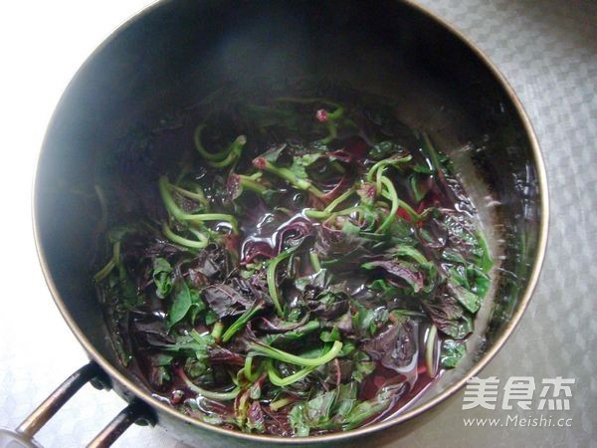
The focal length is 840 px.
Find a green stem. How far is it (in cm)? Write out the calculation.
Location: (297, 358)
Opposite edges: (250, 346), (335, 356)
Size in pixels = √((335 − 250)² + (356 − 346)²) = 86 px
Physical size ≈ 3.6 cm
Depth = focal length × physical size ÷ size in pixels = 840 × 3.6 ÷ 86 = 35.2 cm
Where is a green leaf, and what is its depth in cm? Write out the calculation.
Location: (367, 409)
Opposite edges: (344, 426), (391, 393)
Size in pixels = √((391 − 344)² + (426 − 393)²) = 57 px
Physical size ≈ 2.4 cm
Depth = focal length × physical size ÷ size in pixels = 840 × 2.4 ÷ 57 = 35.4 cm
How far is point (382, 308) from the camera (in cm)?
37.7
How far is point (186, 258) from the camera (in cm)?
38.4
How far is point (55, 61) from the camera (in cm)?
44.4
